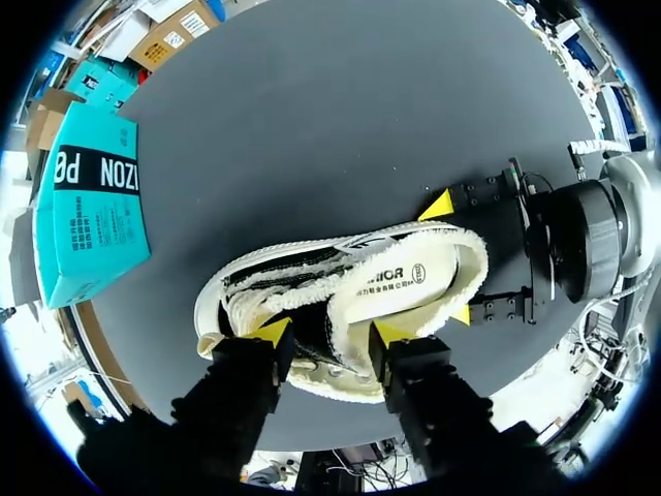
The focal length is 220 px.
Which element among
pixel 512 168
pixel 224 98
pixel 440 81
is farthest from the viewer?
pixel 224 98

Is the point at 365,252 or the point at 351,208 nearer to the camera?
the point at 365,252

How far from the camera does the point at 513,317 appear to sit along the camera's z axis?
0.413 feet

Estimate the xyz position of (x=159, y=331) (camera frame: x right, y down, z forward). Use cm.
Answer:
(-25.2, 12.8, 22.5)

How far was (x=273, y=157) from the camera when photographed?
0.192 metres

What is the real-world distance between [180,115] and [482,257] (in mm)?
368

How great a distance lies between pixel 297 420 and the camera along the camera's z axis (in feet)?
0.717

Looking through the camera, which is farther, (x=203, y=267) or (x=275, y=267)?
(x=203, y=267)

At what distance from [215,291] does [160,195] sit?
0.533ft

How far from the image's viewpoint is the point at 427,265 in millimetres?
166

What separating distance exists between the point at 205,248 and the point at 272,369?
17.8 centimetres

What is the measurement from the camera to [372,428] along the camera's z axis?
212 millimetres

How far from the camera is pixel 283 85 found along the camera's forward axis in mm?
185

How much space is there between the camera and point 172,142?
200mm

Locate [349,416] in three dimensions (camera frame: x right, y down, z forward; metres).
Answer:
(0.021, 0.220, 0.212)

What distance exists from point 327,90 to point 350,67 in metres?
0.041

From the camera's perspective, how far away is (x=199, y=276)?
209 mm

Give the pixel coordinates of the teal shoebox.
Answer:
(88,207)
